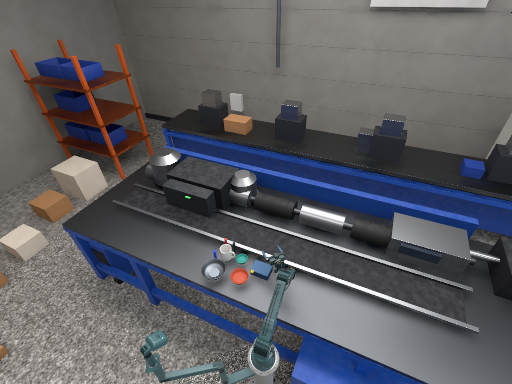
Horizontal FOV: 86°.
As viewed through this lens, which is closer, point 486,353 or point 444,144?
point 486,353

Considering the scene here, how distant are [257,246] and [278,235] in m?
0.21

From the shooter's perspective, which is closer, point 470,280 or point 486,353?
point 486,353

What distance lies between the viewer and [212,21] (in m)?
4.46

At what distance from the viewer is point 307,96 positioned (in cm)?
450.6

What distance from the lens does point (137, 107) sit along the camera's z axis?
4393mm

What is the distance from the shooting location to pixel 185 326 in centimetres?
259.9

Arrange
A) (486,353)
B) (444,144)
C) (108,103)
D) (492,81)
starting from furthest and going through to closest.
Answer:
(108,103) → (444,144) → (492,81) → (486,353)

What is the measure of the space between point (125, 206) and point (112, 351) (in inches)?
50.86

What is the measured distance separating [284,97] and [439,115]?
7.581 feet

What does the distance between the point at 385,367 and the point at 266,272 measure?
2.917ft

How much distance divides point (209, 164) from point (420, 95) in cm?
314.2

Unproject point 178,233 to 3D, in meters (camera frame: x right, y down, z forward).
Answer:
(-0.673, 0.361, 2.389)

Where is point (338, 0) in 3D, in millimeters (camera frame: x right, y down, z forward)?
(1076, -2498, 3587)

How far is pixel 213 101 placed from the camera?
12.632 ft

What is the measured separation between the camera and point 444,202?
316.2 cm

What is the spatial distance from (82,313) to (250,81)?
13.386ft

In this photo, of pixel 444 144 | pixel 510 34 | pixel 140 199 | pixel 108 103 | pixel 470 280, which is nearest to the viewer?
pixel 470 280

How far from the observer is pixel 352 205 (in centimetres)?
251.8

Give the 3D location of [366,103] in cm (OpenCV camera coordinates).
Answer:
(168.0, -134.5, 417.9)

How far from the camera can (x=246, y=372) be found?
1498 mm

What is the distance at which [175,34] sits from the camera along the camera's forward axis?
15.982 feet
